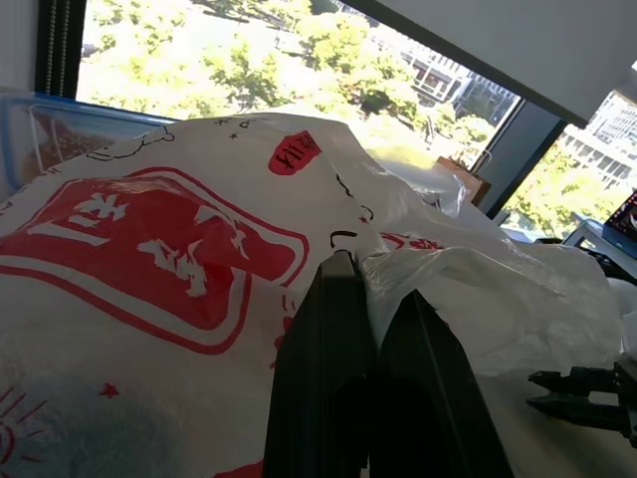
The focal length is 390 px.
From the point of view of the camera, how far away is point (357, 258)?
0.285 ft

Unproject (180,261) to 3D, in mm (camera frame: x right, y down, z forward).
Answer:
(-39, 6, 111)

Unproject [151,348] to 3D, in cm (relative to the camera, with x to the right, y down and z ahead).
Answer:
(-3.9, 2.5, 9.1)

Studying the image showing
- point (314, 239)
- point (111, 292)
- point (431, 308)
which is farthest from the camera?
point (314, 239)

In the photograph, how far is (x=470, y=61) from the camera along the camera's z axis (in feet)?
2.406

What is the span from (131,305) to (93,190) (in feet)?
0.147

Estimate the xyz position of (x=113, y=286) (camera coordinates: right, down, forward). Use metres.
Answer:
(-0.050, 0.011, 0.096)

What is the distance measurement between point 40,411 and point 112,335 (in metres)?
0.019

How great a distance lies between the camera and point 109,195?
0.117m

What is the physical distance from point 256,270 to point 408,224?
2.70 inches

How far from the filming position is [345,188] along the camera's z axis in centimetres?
14.7

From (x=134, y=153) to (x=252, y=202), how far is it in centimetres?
4.7

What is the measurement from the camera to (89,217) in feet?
0.358

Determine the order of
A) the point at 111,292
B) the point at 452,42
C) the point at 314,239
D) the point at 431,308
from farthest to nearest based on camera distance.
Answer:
1. the point at 452,42
2. the point at 314,239
3. the point at 111,292
4. the point at 431,308

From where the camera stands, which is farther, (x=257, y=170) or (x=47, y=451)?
(x=257, y=170)

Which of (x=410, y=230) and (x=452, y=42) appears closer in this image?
(x=410, y=230)

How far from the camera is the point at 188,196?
0.130 m

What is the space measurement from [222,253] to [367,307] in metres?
0.063

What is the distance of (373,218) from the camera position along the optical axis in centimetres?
15.1

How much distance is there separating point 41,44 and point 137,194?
673 mm

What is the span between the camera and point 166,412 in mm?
85

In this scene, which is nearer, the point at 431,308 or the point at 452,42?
the point at 431,308

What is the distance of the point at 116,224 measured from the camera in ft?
0.360
